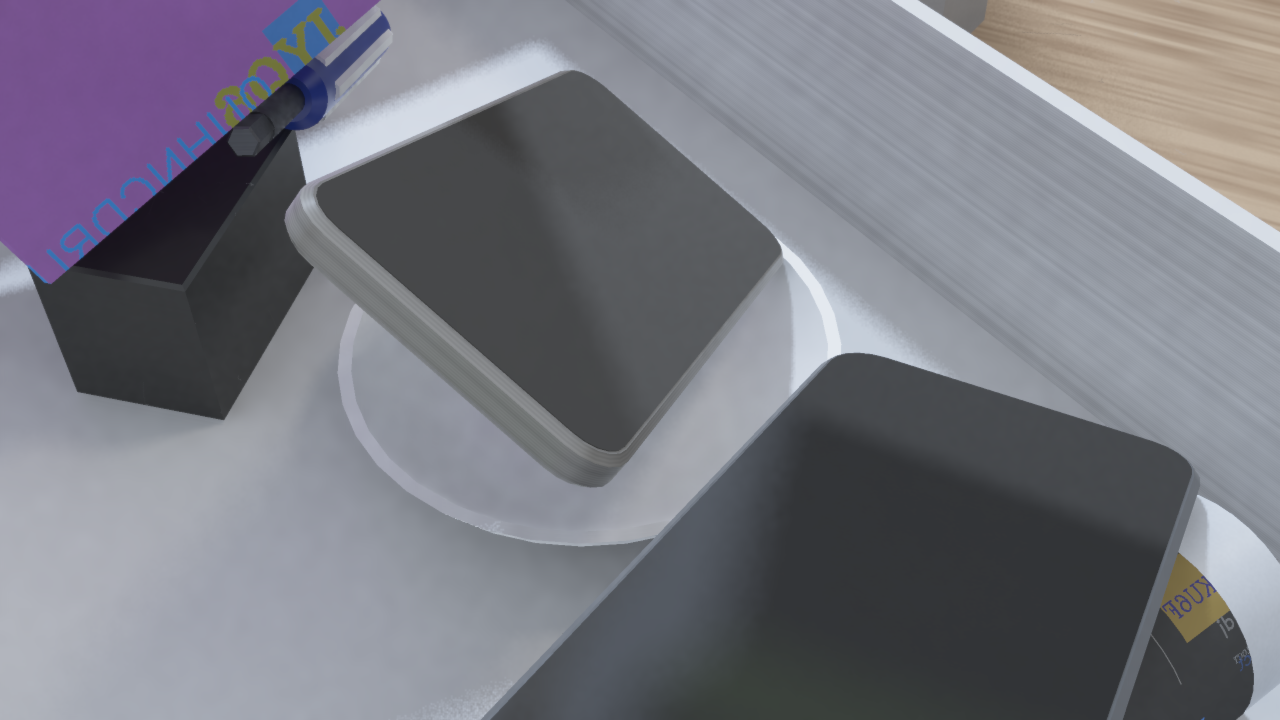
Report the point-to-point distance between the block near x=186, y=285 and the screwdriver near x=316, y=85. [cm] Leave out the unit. 6.1
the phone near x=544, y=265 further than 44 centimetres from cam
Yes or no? No.
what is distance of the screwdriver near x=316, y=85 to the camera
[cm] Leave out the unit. 36.6
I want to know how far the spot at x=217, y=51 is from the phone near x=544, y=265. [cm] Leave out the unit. 9.6
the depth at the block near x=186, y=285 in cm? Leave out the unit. 33.7
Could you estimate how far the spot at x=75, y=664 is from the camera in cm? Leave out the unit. 32.1
